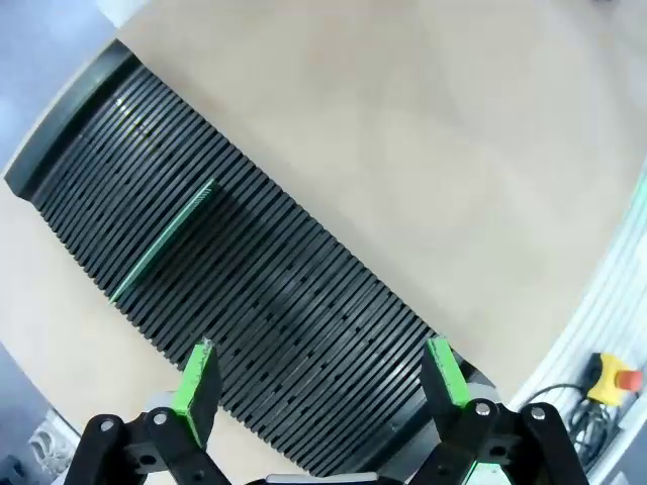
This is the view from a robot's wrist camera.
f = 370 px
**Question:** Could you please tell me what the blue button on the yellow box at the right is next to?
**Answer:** The button on the yellow box is actually red, and it sits near some dark coiled cable.

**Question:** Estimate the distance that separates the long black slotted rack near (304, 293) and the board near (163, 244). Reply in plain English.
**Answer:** Somewhere around 13.0 centimetres.

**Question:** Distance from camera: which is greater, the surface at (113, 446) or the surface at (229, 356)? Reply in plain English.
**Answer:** The surface at (229, 356), it's more distant.

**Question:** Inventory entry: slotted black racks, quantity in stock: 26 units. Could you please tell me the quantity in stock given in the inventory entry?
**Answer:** The entry gives a quantity of 26 units.

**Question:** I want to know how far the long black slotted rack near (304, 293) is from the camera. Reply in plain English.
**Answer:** 30.8 centimetres or so.

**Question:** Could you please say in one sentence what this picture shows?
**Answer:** A black slotted rack holding a thin green board lies on a pale tabletop, with black and green gripper fingers at the bottom edge.

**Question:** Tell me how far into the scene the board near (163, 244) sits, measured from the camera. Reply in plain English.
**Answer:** That's 29.7 centimetres.

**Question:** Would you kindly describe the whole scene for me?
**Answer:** A long black rack with many parallel slots lies diagonally across a beige surface, and one thin green board stands in it. Black gripper fingers with bright green pads reach in from the bottom. At the right there is a yellow box with a red button, beside a dark cable and a pale ridged surface.

